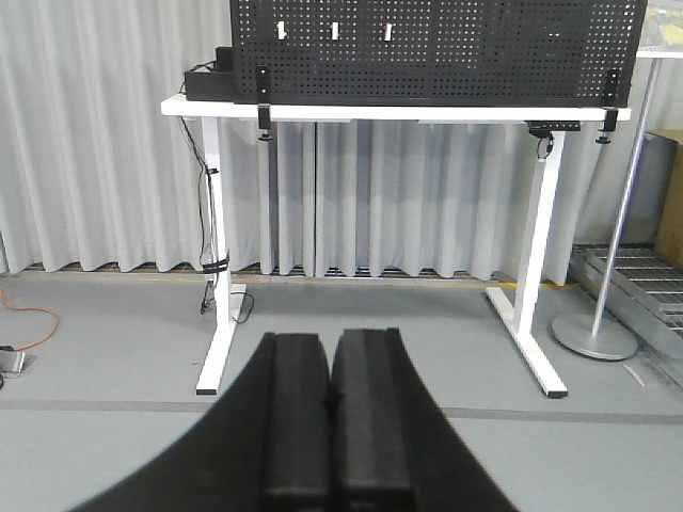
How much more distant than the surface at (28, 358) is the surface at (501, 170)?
~0.40 meters
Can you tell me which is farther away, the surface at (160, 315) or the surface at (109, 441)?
the surface at (160, 315)
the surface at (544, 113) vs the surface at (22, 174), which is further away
the surface at (22, 174)
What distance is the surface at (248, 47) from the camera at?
~1.27 meters
